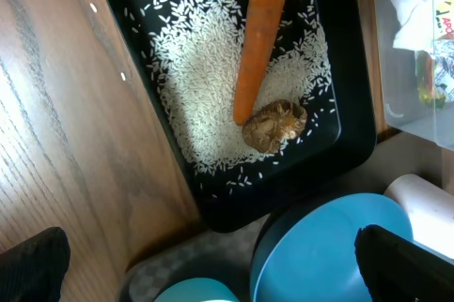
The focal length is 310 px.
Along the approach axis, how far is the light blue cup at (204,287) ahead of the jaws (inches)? About 5.3 in.
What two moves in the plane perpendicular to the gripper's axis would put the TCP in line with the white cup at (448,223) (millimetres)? Right: 246 mm / down: 150 mm.
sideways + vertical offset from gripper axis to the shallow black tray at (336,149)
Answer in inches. Right: 5.2 in / down: 3.4 in.
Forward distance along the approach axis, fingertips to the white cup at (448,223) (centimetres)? About 17.2 cm.
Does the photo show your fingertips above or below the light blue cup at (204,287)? Above.
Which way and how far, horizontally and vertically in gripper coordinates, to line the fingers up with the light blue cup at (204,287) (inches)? Left: 0.4 in / down: 7.9 in.
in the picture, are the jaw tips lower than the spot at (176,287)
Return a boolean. False.
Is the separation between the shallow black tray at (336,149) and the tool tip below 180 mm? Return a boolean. False
